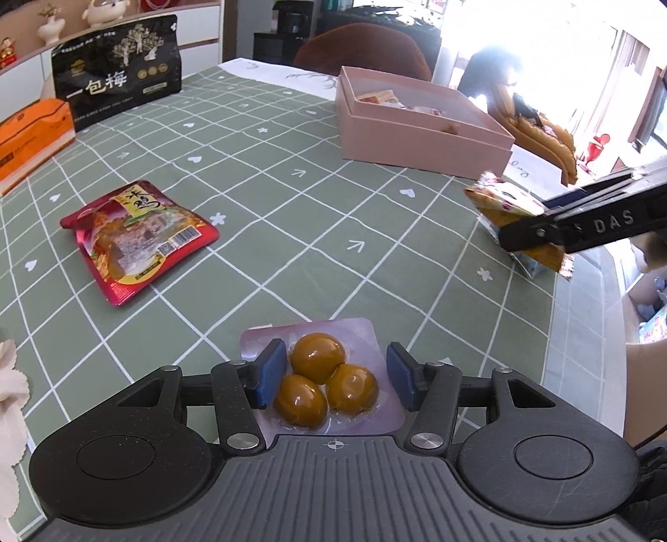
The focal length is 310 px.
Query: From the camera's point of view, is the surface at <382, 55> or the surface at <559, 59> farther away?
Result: The surface at <559, 59>.
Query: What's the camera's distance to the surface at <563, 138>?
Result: ~1.592 m.
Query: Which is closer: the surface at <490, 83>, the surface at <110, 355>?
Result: The surface at <110, 355>.
